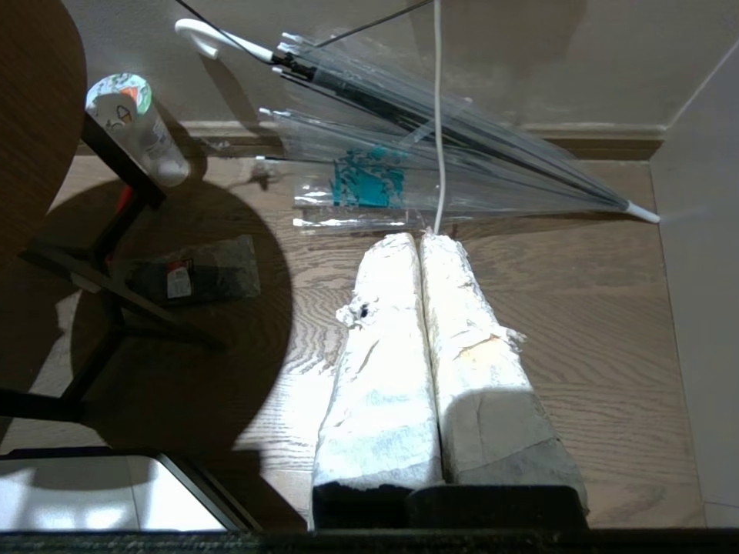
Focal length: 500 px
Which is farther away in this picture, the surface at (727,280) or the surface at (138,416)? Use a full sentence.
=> Comparing the surface at (727,280) with the surface at (138,416), the object at greater depth is the surface at (138,416).
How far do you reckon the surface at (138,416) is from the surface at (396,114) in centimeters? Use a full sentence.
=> distance from the surface at (138,416) to the surface at (396,114) is roughly 57.5 cm
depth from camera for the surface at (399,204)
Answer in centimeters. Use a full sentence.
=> The surface at (399,204) appears at a camera distance of 71.7 cm.
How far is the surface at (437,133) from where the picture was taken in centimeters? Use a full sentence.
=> The picture puts the surface at (437,133) at a depth of 63.5 cm.
